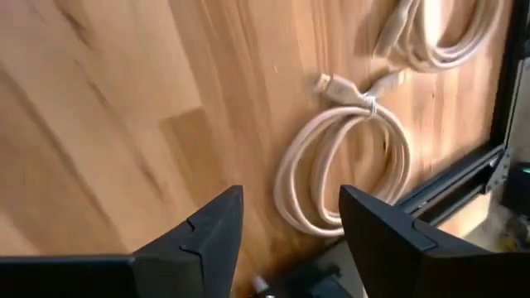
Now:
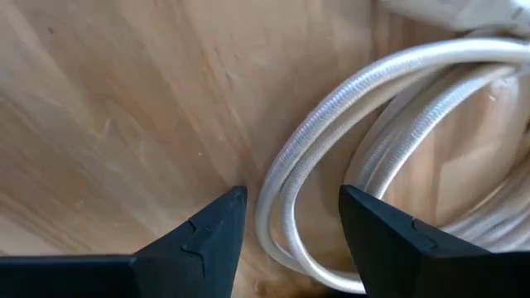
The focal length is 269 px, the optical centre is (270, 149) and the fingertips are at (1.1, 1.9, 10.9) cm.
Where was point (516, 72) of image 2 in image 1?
[365, 118]
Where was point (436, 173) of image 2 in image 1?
[351, 167]
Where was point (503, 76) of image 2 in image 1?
[361, 120]
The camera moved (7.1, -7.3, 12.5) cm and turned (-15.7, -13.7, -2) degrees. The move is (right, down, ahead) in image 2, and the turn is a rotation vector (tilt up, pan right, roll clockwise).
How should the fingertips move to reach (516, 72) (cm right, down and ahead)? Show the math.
Match in image 1: (365, 118)
Lens distortion: small
With the camera's turn undone = (365, 118) rotated by (15.7, 13.7, 2) degrees = (460, 34)
Disparity in x = 460 - 516 = -56 px
Pixels from centre = 460 - 270 = 190 px
Depth = (focal length * move right - pixels from centre * move ahead) / disparity = (269 * 7.1 - 190 * 12.5) / (-56) = (1909.9 - 2375) / (-56) = -465.1 / (-56) = 8.3 cm
Right of the camera: about 7.7 cm
Down from the camera: about -2.5 cm
From the fingertips = (right, down, depth) - fingertips = (7.7, -2.5, 8.3) - (1.1, 1.9, 10.9) = (6.6, -4.4, -2.6) cm
Between the fingers? no
